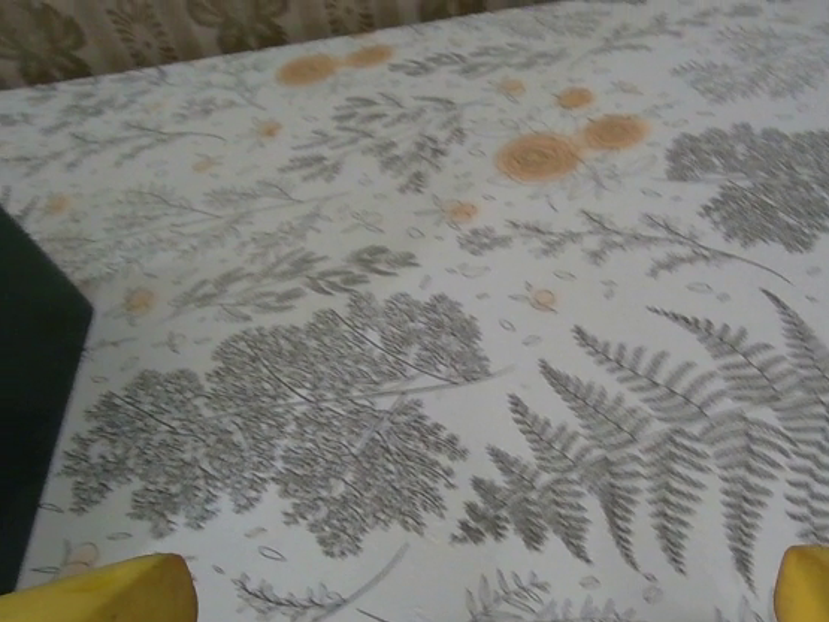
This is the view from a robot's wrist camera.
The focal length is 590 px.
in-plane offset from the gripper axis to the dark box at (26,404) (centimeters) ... left 15.3; down 2.5
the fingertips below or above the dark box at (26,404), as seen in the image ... below
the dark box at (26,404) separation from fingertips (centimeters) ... 18.5
